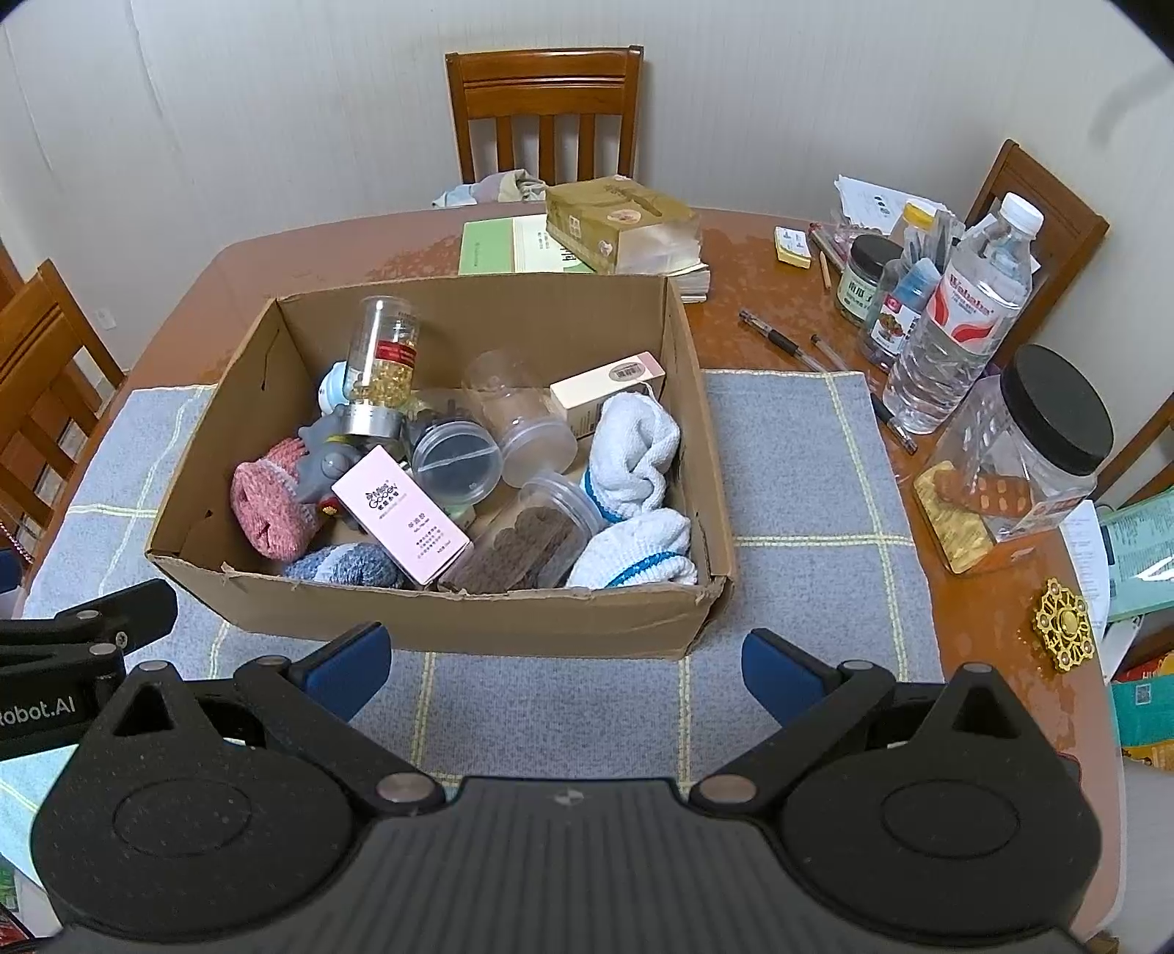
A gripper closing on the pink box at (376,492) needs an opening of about 3.8 cm.
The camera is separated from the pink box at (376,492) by 29.8 cm.
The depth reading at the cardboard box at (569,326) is 36.6 cm.
